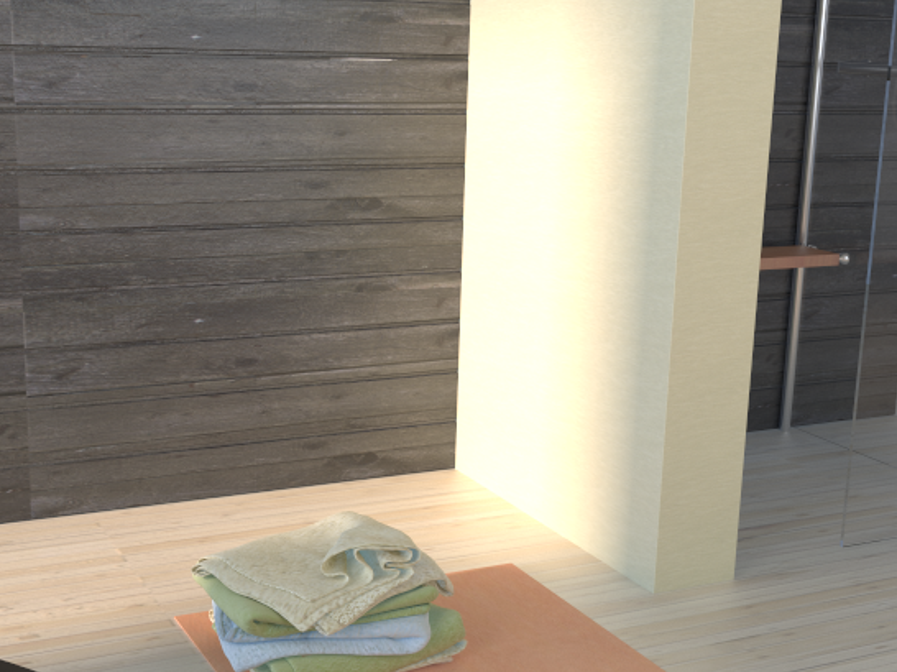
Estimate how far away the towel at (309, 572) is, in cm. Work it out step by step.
Edges: (197, 565), (452, 591)
Real span ≈ 45.4 cm
Span in the image = √((452 - 197)² + (591 - 565)²) = 256 px
Focal length ≈ 1460 px
Depth = focal length · real span / span in the image = 1460 · 45.4 / 256 = 258.9 cm
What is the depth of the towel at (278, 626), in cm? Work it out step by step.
Edges: (196, 581), (438, 593)
Real span ≈ 43.3 cm
Span in the image = √((438 - 196)² + (593 - 581)²) = 242 px
Depth = focal length · real span / span in the image = 1460 · 43.3 / 242 = 261.2 cm
